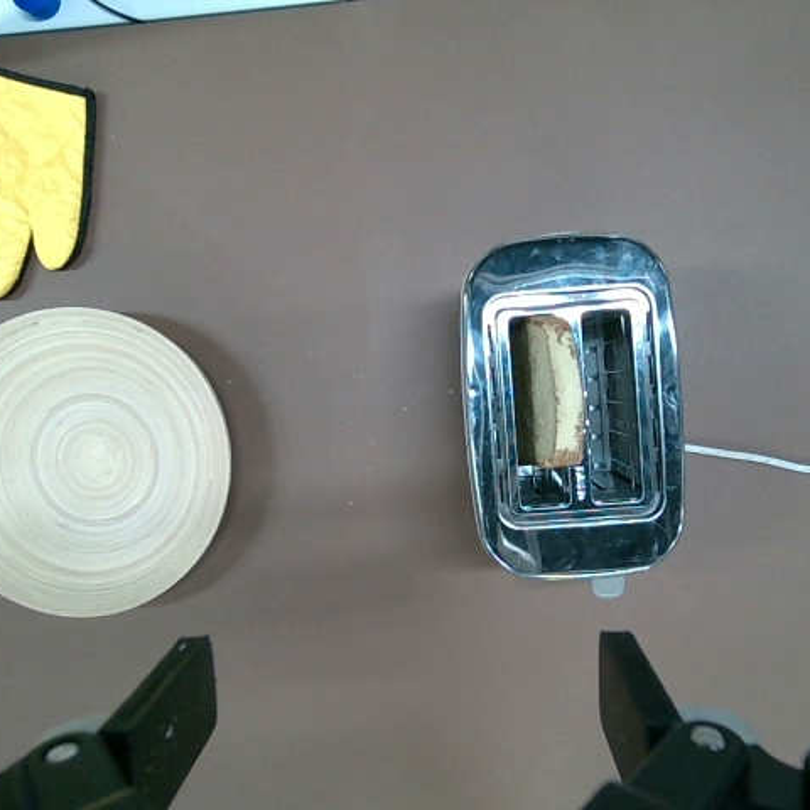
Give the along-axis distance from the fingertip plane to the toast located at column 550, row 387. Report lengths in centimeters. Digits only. 28.0
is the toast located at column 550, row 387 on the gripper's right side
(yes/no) Yes.
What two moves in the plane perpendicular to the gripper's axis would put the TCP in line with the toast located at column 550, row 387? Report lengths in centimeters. 8.0 to the right / 4.1 up
